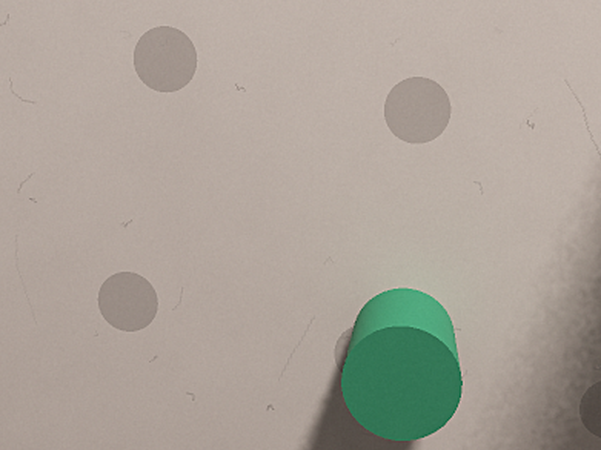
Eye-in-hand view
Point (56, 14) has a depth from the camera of 0.164 m.
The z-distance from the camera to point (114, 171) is 0.169 m.
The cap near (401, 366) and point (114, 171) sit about 0.078 m from each other.
